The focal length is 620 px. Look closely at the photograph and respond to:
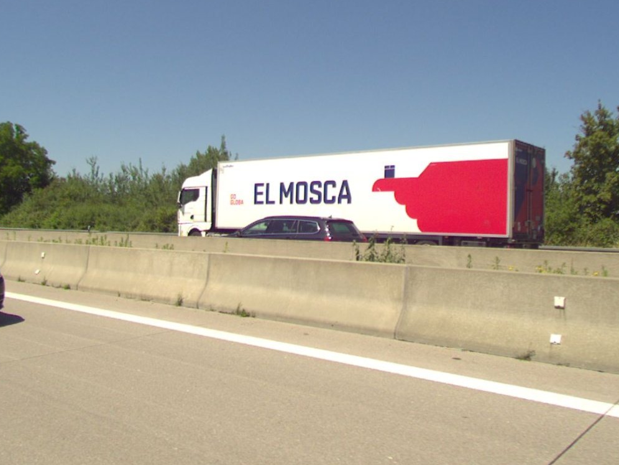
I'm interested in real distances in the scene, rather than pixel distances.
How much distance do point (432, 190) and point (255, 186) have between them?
27.1 ft

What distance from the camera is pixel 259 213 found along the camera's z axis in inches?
1015

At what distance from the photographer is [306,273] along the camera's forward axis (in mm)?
8239

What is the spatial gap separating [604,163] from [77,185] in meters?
56.8

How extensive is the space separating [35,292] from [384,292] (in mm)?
7274

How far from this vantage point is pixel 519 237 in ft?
61.6

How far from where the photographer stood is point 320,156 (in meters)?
23.9

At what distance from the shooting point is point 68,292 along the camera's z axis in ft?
38.0

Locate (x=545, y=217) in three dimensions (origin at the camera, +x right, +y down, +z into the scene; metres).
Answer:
(6.85, -0.43, 18.28)

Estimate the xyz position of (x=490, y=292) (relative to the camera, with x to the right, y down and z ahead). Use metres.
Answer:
(1.91, 0.61, 6.66)

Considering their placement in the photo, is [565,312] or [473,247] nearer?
[565,312]

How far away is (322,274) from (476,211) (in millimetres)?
12616

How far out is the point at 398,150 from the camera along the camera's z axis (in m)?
21.6

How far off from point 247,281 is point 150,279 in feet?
7.40

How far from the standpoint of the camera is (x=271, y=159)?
83.3ft

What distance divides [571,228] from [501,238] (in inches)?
76.2

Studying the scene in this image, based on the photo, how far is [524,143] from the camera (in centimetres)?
1870

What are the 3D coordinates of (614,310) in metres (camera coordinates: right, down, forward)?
(2.83, 0.70, 5.88)

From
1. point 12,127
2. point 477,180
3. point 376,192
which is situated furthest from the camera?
point 12,127

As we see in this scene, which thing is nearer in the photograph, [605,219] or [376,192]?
[605,219]

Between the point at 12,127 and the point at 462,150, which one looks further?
the point at 12,127

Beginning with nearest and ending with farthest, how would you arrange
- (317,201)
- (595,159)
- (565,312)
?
(565,312)
(595,159)
(317,201)

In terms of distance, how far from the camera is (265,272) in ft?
28.7
